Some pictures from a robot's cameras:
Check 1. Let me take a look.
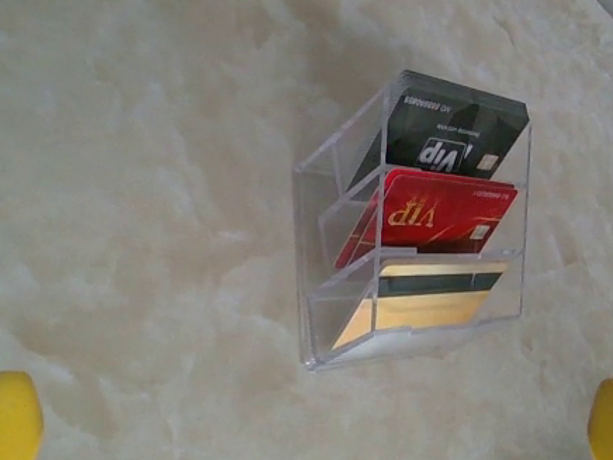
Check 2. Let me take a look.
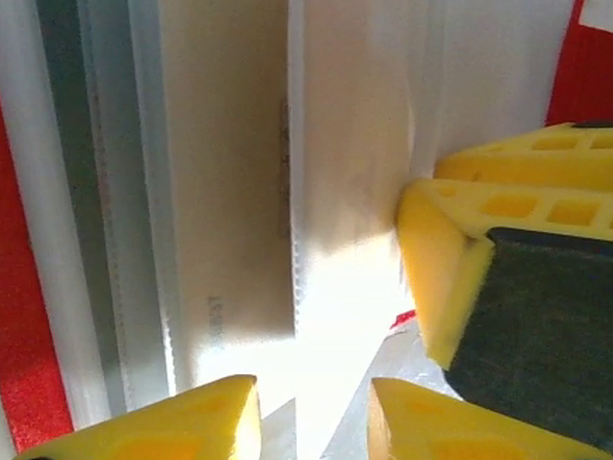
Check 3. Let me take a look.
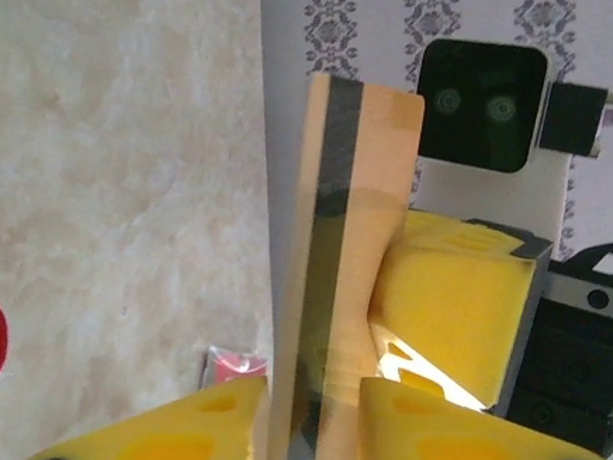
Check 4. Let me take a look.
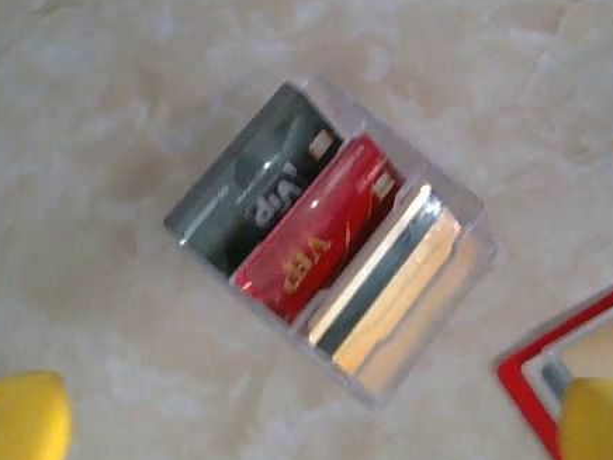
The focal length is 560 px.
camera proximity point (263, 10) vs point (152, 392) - Point (152, 392).
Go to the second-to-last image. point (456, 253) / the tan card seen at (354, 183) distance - 3.8 centimeters.
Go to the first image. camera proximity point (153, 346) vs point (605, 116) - Point (153, 346).
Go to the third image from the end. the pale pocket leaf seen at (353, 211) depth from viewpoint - 12.0 centimeters.
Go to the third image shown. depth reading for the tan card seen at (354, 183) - 8.4 centimeters.
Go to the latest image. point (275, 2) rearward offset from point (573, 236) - 5.7 centimeters.
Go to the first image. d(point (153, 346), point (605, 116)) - 42.6 centimeters.
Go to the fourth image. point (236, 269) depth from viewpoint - 24.1 centimeters.
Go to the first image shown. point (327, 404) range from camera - 26.0 centimeters.
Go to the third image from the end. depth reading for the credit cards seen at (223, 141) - 9.6 centimeters.
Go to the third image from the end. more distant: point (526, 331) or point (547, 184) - Point (547, 184).
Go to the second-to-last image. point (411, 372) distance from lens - 11.6 centimeters.
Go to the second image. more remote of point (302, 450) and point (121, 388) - Point (302, 450).
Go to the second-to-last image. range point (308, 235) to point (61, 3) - 31.4 centimeters.
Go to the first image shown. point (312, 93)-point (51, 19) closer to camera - Point (51, 19).
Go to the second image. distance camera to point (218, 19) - 8.6 centimeters.
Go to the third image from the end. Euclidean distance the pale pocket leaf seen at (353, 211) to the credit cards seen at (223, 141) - 3.6 centimeters.
